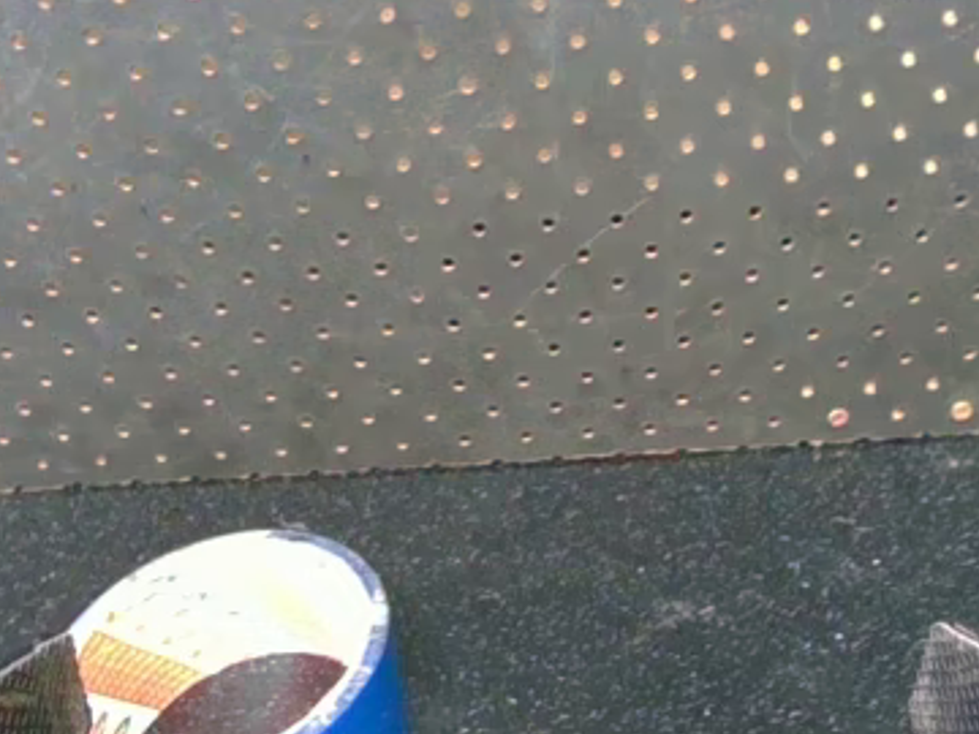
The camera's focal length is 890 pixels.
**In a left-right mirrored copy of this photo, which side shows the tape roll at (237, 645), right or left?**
right

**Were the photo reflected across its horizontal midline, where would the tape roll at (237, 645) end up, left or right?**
left

